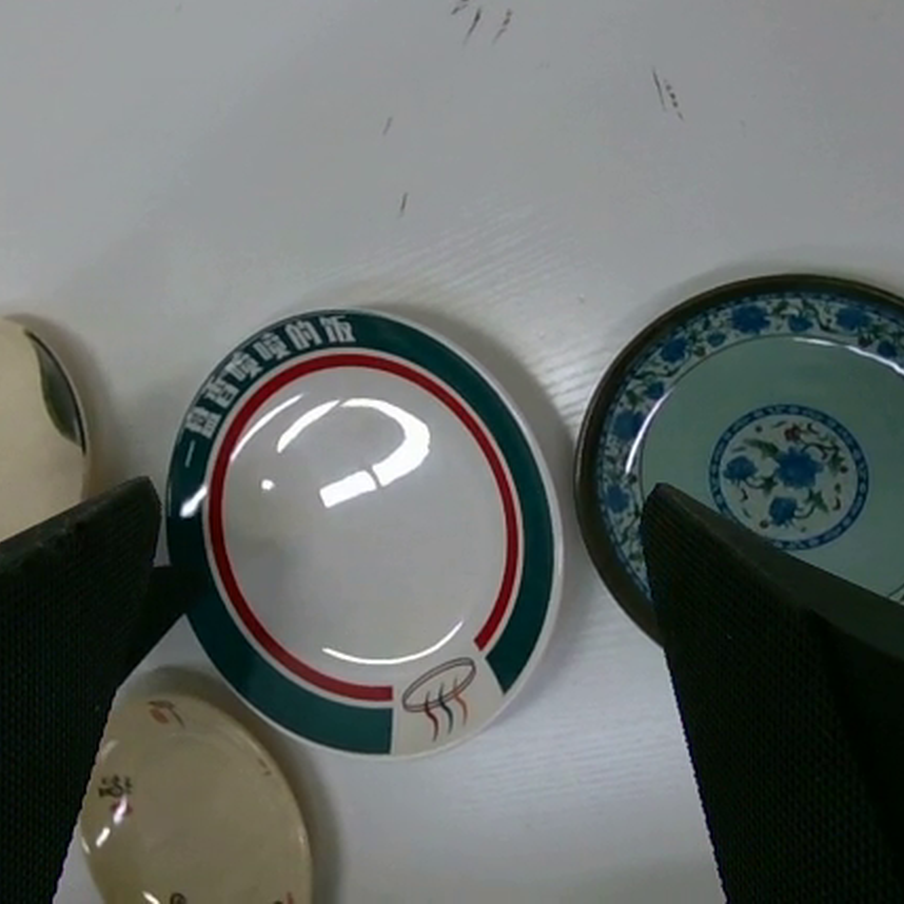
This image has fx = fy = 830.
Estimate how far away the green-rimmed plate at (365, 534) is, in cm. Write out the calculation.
Physical span ≈ 19.4 cm
Opposite edges: (364, 312), (364, 753)
Span in pixels = 753 − 312 = 441 px
Distance = focal length × physical span ÷ span in pixels = 830 × 19.4 ÷ 441 = 36.5 cm
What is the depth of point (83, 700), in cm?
11.8
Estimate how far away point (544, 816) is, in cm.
35.0
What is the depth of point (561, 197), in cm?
33.5
